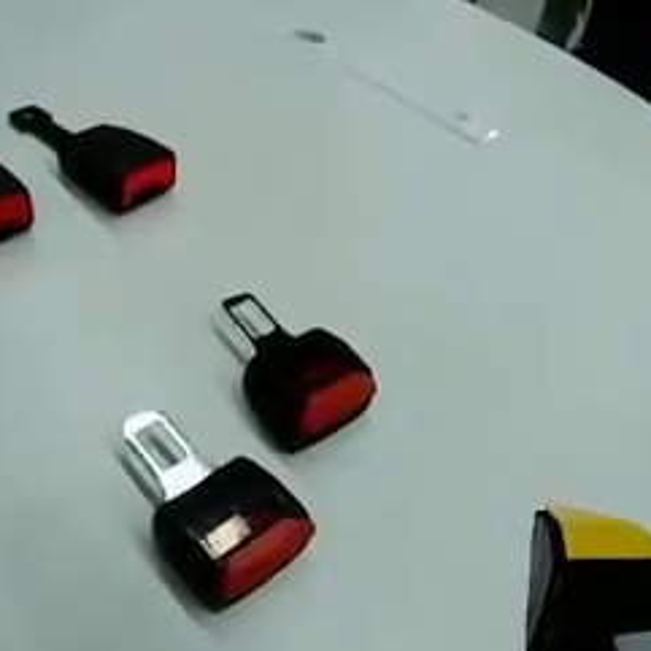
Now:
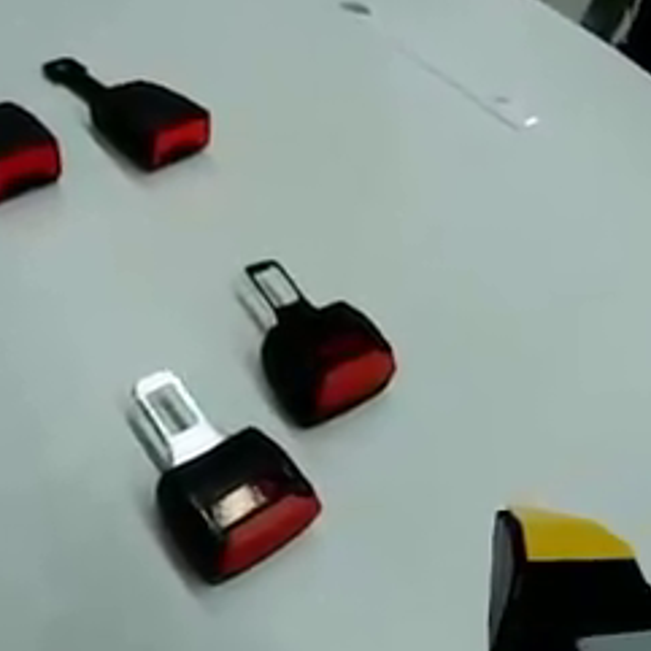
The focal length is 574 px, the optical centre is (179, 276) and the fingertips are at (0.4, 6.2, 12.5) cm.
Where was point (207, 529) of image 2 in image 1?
[205, 557]
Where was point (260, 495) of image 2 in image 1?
[255, 521]
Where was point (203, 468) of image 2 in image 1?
[196, 500]
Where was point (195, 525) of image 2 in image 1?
[193, 555]
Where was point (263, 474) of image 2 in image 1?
[256, 500]
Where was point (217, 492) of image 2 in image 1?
[212, 522]
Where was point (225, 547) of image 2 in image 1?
[224, 573]
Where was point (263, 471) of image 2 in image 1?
[255, 498]
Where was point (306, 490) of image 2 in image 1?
[299, 512]
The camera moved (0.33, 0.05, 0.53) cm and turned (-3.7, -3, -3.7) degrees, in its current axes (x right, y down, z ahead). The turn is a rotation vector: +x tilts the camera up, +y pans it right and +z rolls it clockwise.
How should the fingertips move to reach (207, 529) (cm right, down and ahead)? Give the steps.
In image 1: (205, 557)
Lens distortion: too large to triangulate
Depth: about 18.9 cm
Right of the camera: about 1.0 cm
Down from the camera: about 8.9 cm
Offset = (right, down, depth) - fingertips = (1.0, 8.9, 18.9) - (0.4, 6.2, 12.5) = (0.6, 2.7, 6.4) cm
Between the fingers? no
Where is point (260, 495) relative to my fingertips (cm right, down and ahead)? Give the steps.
In image 1: (255, 521)
Lens distortion: too large to triangulate
Depth: about 19.7 cm
Right of the camera: about 3.0 cm
Down from the camera: about 8.0 cm
Offset = (right, down, depth) - fingertips = (3.0, 8.0, 19.7) - (0.4, 6.2, 12.5) = (2.6, 1.8, 7.2) cm
Between the fingers? no
